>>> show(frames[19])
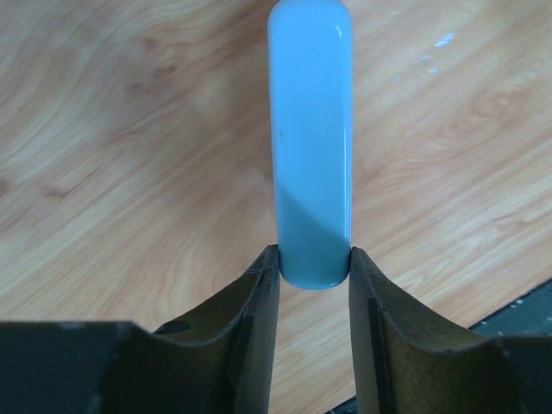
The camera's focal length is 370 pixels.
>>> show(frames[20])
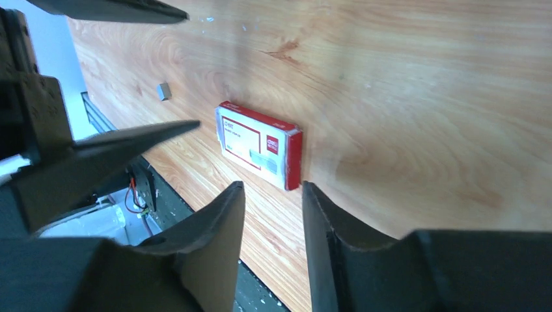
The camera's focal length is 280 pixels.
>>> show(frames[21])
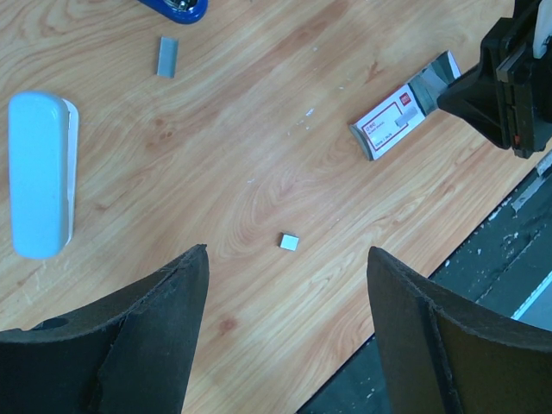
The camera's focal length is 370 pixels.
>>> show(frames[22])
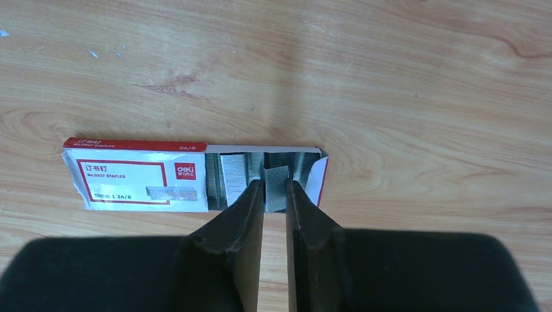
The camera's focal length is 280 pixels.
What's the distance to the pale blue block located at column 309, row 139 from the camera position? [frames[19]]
12.6 cm

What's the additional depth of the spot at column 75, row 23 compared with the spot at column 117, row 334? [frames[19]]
10.7 cm

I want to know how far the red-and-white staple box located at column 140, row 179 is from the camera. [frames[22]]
14.1 cm

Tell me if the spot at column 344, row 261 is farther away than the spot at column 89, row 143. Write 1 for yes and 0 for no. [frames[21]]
1

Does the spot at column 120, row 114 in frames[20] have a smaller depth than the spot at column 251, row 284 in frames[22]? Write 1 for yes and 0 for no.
0

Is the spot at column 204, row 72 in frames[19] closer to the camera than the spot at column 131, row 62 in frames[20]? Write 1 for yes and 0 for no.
1

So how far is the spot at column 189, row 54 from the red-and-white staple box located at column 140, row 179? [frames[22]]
6.7 cm

